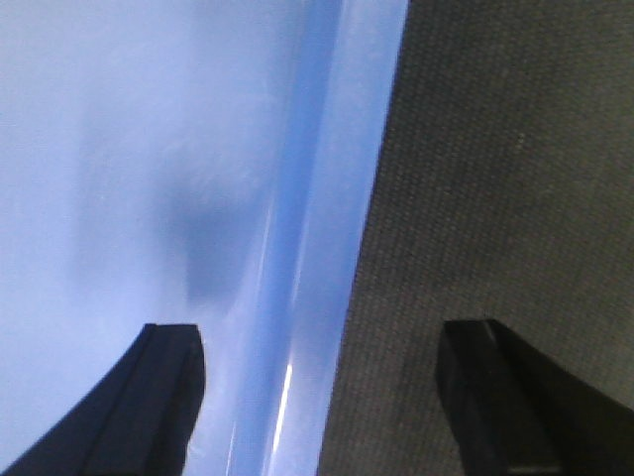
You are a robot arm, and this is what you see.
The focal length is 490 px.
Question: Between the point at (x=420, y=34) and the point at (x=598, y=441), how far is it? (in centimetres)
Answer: Approximately 10.5 centimetres

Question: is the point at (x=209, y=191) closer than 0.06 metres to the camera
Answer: No

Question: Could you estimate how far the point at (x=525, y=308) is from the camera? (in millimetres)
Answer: Approximately 147 millimetres

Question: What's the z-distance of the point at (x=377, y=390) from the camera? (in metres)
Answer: Approximately 0.150 metres

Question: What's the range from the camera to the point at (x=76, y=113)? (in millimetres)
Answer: Approximately 129 millimetres

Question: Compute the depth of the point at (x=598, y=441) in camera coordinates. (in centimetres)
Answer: Approximately 6.9 centimetres

